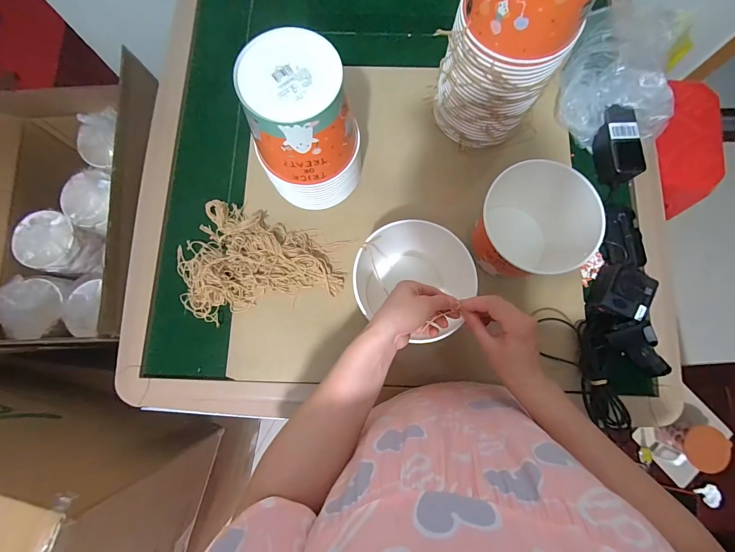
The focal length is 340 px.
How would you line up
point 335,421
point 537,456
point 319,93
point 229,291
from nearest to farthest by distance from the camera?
1. point 537,456
2. point 335,421
3. point 319,93
4. point 229,291

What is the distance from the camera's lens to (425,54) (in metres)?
0.700

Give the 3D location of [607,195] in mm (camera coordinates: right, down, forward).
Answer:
(441, -147, 622)

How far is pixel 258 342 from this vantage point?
1.866 feet

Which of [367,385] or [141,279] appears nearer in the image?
[367,385]

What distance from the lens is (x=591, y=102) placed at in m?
0.601

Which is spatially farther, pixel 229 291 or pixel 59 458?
pixel 59 458

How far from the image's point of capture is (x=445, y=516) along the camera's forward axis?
9.23 inches

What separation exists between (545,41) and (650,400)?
0.557 meters

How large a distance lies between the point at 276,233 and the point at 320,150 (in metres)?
0.192

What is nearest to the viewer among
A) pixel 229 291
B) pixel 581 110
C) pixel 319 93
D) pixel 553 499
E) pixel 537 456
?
pixel 553 499

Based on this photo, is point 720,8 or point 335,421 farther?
point 720,8

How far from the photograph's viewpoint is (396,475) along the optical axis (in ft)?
0.868

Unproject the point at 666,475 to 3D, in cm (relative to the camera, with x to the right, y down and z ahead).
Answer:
(72.7, 48.5, 82.3)

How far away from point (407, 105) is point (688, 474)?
1.059 m

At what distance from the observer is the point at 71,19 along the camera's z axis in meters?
0.916

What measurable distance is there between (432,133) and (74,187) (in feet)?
3.198

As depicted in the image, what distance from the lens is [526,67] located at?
0.449 metres

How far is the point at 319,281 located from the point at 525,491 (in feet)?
1.336

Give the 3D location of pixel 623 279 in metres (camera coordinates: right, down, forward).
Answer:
(0.405, 0.005, 0.536)

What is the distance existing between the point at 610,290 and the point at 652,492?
1.005 ft

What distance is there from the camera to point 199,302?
1.872 ft

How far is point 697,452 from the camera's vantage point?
29.49 inches
